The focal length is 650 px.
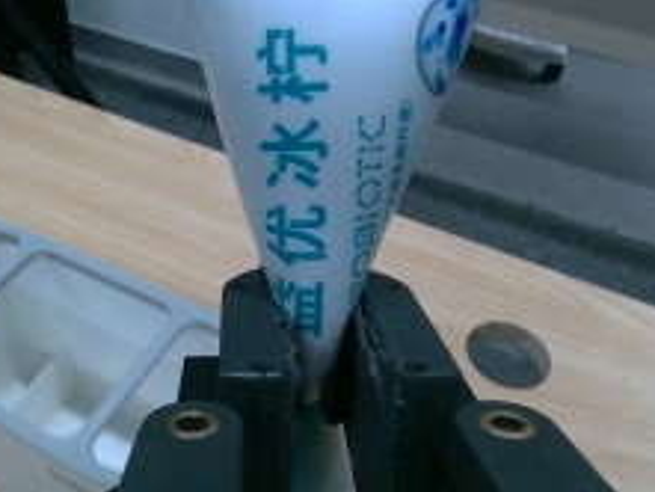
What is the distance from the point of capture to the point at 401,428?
76mm

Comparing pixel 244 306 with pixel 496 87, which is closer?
pixel 244 306

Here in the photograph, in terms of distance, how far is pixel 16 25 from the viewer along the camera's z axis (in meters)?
1.380

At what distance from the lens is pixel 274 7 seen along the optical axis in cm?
6.3

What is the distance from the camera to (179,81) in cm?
165.5

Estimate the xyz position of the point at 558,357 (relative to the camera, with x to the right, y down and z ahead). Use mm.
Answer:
(136, 67, 398)

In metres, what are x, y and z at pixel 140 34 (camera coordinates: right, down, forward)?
(-0.479, -0.539, 1.624)

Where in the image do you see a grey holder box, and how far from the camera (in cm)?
[34, 351], 27.6 cm

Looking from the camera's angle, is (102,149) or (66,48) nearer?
(102,149)

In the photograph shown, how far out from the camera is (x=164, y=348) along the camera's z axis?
0.759 feet

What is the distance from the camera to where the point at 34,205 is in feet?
1.438

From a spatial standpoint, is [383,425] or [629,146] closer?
[383,425]

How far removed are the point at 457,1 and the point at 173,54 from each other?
1676 millimetres

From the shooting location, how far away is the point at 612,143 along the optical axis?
1.644 meters

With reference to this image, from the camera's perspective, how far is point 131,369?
221mm

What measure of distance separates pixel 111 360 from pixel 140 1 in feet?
4.872

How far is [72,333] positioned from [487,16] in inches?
48.03

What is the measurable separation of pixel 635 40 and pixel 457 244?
98.3 centimetres
